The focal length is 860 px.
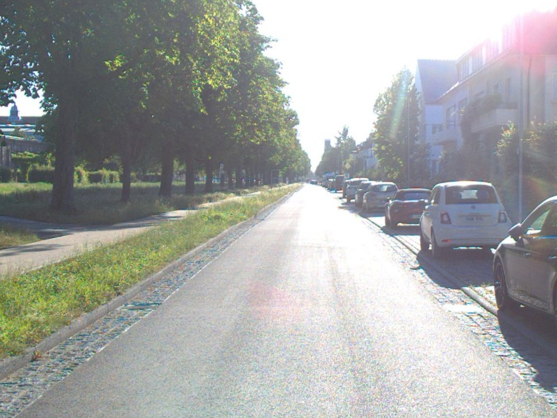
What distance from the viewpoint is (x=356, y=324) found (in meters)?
9.58

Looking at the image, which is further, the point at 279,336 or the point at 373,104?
the point at 373,104

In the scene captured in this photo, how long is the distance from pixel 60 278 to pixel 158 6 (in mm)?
11757

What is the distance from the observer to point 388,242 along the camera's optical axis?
2144cm

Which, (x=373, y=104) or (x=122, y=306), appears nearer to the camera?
(x=122, y=306)

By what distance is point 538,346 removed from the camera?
8399 millimetres

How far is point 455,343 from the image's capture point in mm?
8467

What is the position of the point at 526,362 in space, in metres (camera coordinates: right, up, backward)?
(2.20, -1.30, -7.53)

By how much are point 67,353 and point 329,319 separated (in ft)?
9.84

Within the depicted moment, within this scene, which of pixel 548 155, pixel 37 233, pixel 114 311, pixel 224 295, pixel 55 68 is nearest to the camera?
pixel 114 311

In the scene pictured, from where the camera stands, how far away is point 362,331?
29.7 ft

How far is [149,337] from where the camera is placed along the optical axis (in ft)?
29.2

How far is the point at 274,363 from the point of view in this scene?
7.51 m

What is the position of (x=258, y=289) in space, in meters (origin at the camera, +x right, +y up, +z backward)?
(-0.29, -1.12, -12.69)

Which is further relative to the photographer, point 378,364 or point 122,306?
point 122,306

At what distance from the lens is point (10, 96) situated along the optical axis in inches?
1186

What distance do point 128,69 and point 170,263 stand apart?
13.6 metres

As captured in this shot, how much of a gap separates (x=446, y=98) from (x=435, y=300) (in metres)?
51.2

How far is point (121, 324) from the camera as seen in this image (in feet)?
32.5

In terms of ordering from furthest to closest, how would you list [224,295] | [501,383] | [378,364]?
[224,295]
[378,364]
[501,383]

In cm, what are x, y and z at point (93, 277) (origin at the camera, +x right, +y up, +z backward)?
(-262, -92, -1244)

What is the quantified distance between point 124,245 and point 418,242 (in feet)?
23.7

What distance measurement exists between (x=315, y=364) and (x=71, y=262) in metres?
8.54
